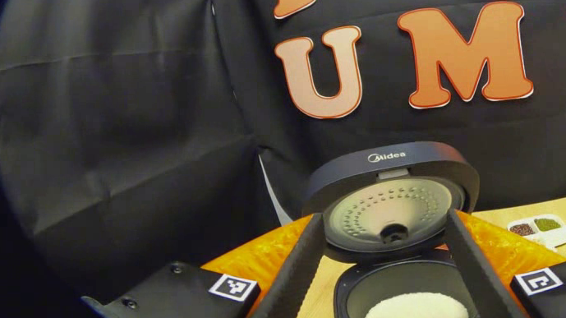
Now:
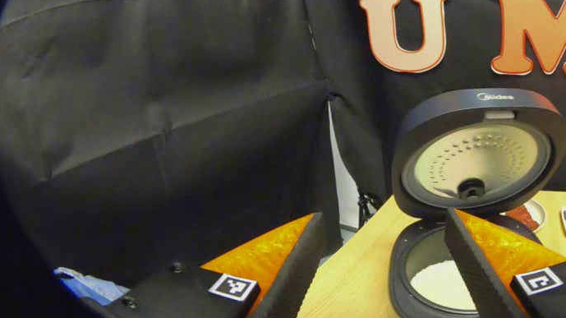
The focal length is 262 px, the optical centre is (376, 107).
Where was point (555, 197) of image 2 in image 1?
[499, 215]
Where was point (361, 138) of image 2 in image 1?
[296, 185]
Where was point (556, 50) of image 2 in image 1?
[472, 76]
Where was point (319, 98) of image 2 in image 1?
[248, 152]
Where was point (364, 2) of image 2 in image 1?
[279, 50]
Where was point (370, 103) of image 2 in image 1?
[299, 149]
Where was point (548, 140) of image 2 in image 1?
[455, 184]
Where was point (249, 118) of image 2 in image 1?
[182, 179]
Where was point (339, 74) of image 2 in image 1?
[265, 126]
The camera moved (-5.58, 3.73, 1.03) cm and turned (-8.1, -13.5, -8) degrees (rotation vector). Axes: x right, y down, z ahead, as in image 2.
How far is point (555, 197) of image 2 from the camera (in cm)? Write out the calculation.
In image 1: (499, 215)
Lens distortion: too large to triangulate
Estimated depth ≈ 58.8 cm
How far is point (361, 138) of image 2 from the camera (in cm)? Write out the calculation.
In image 1: (296, 185)
Lens distortion: too large to triangulate
Estimated depth ≈ 114.2 cm
